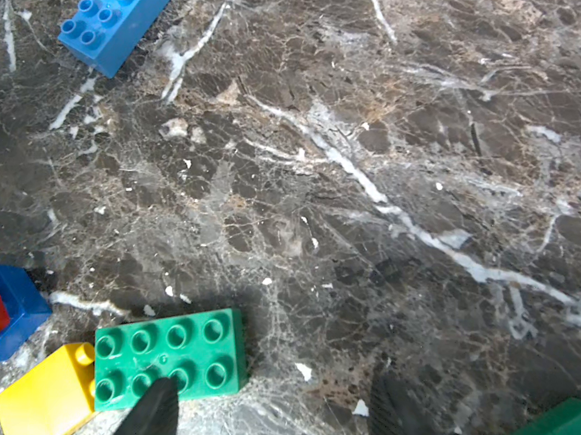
Toward the yellow brick located at (44, 405), the dark blue lego brick located at (26, 305) must move in the image in this vertical direction: down.
Horizontal direction the yellow brick located at (44, 405) must be moved in the image to align with the gripper: right.
From the camera's view, the dark blue lego brick located at (26, 305) is located, with respect to the hand, on the left.
